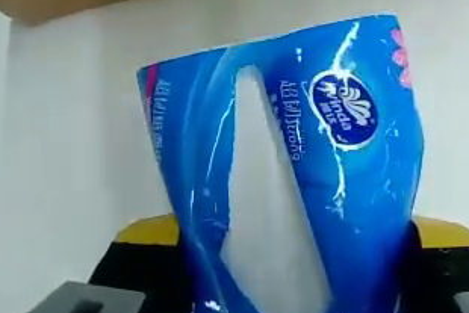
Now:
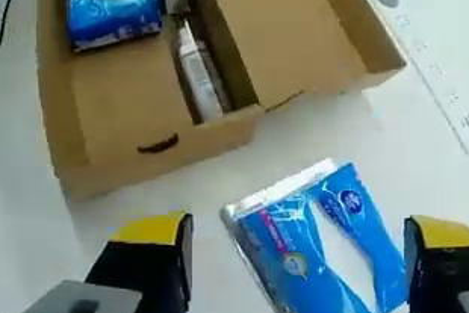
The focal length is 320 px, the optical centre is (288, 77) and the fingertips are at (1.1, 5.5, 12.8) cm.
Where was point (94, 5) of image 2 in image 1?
out of view
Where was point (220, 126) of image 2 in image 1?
out of view
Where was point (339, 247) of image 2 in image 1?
[265, 200]
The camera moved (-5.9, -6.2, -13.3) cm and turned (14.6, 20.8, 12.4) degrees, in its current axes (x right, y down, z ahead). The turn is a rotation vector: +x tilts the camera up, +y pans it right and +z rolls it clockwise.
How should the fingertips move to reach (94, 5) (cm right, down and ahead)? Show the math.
Match in image 1: out of view, so can't triangulate
Depth by eye ~ 25.5 cm
Right of the camera ~ -18.3 cm
Down from the camera ~ -6.8 cm
Offset = (right, down, depth) - fingertips = (-18.3, -6.8, 25.5) - (1.1, 5.5, 12.8) = (-19.4, -12.3, 12.7) cm
Is that point where the fingertips would close? no
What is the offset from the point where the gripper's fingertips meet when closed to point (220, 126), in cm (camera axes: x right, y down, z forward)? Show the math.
Match in image 1: out of view, so can't triangulate
Depth by eye ~ 20.4 cm
Right of the camera ~ -4.5 cm
Down from the camera ~ 3.2 cm
Offset = (right, down, depth) - fingertips = (-4.5, 3.2, 20.4) - (1.1, 5.5, 12.8) = (-5.6, -2.3, 7.6) cm
Is that point where the fingertips would close? no
